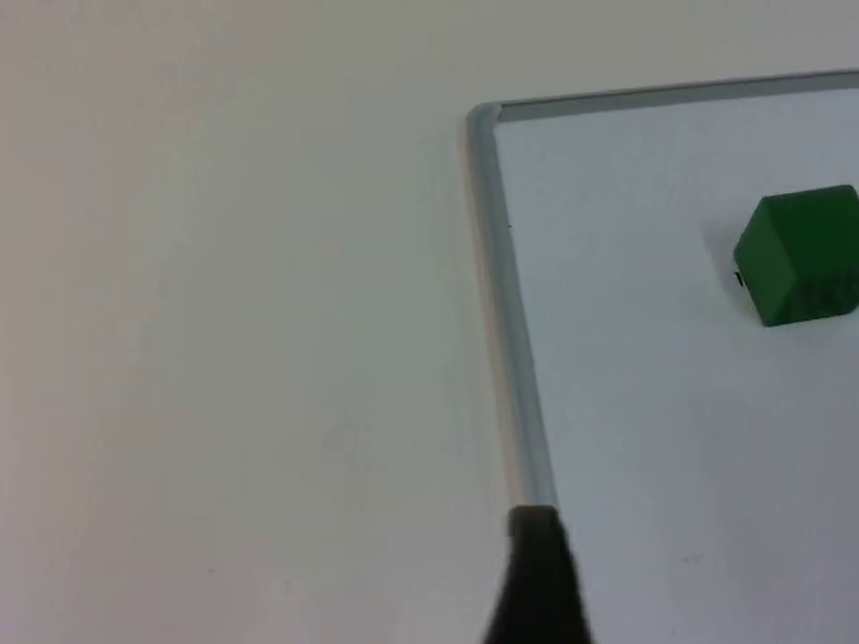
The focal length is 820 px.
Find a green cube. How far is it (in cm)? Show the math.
Position in the image: (797, 247)
Edge pixels: (791, 194), (809, 319)
Size in the image = √((809 - 791)² + (319 - 194)²) = 126 px
Physical size ≈ 6.6 cm
Depth = focal length · physical size / size in the image = 820 · 6.6 / 126 = 43.0 cm
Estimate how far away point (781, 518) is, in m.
0.388
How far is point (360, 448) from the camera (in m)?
0.411
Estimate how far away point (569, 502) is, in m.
0.394
